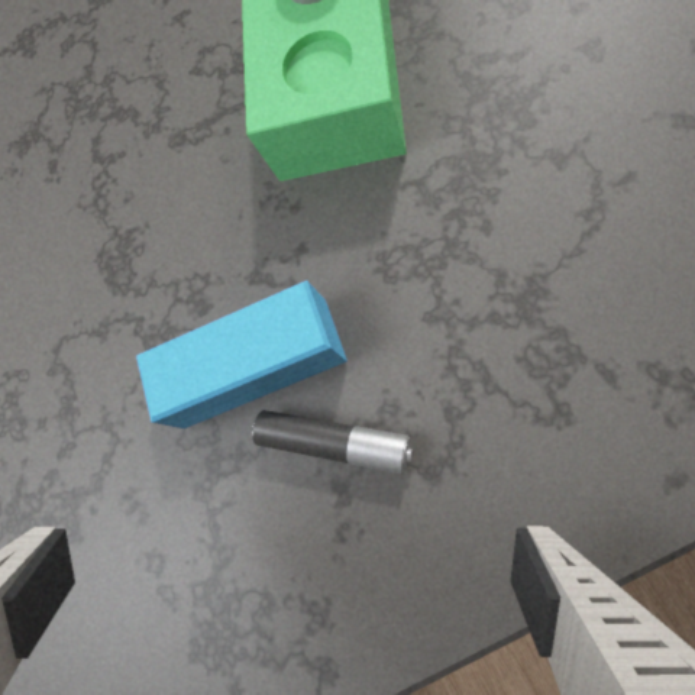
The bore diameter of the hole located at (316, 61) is 0.8 inches.
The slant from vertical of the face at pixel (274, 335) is 90°.
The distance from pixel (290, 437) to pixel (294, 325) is 1.2 inches.
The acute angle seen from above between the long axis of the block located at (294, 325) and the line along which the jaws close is 19°.
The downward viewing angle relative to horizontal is 70°.
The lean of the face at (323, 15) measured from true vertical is 90°.
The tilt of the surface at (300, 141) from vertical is 0°.
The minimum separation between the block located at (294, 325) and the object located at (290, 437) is 0.2 inches.
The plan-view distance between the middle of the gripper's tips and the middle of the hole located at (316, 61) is 5.3 inches.
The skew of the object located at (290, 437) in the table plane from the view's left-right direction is 11°.
